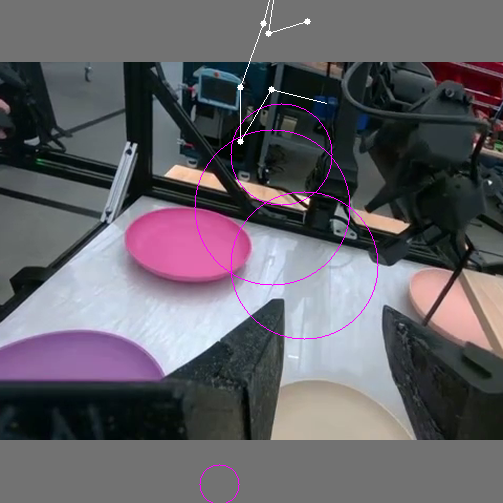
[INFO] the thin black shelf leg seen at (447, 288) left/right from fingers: 7 in to the right.
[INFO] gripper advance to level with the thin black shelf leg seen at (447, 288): 12 in.
